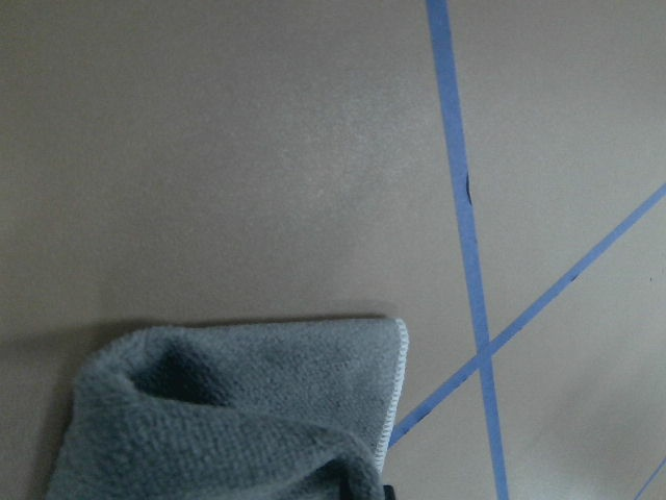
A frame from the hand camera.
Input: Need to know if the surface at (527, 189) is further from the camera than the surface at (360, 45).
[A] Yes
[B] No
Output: [A] Yes
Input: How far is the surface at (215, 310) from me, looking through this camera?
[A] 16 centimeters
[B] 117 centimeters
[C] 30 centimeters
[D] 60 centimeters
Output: [A] 16 centimeters
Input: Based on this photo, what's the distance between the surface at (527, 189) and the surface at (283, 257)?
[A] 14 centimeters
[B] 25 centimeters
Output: [A] 14 centimeters
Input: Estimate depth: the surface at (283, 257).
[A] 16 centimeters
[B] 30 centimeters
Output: [A] 16 centimeters
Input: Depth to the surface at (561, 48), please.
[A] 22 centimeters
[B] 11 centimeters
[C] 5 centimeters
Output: [A] 22 centimeters
